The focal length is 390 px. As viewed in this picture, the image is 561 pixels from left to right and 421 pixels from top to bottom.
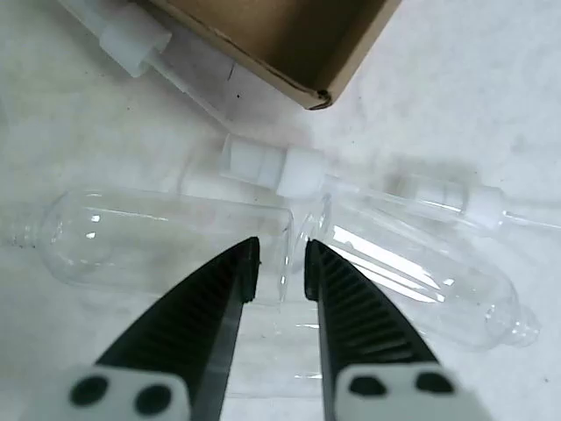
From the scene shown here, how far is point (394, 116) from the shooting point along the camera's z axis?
0.620ft

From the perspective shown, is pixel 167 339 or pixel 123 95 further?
pixel 123 95

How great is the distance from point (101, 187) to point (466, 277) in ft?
0.61

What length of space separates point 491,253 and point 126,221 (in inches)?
7.15

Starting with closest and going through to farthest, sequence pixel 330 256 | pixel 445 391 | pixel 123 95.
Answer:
pixel 445 391, pixel 330 256, pixel 123 95

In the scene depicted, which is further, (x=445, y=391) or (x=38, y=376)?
(x=38, y=376)

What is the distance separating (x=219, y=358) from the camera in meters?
0.10

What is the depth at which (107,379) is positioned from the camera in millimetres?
74

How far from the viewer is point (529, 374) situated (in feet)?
0.71

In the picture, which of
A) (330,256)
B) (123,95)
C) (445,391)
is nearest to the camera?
(445,391)

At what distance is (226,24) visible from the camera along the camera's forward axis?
0.17 metres

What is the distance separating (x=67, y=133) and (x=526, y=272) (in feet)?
0.77

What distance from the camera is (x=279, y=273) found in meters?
0.20

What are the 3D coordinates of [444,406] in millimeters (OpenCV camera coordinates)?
(28, 35, 71)

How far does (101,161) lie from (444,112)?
16.2 cm

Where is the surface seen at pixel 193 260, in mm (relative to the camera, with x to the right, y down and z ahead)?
(-46, 24, 191)

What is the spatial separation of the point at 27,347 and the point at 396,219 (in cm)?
19.0

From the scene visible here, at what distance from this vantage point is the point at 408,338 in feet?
0.30

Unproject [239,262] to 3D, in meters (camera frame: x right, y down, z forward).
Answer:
(-0.016, 0.017, 0.129)

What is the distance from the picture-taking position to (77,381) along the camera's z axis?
0.07m

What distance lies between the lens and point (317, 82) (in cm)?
17.1

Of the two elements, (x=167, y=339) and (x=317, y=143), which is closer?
(x=167, y=339)

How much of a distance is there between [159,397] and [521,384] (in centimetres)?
22.0
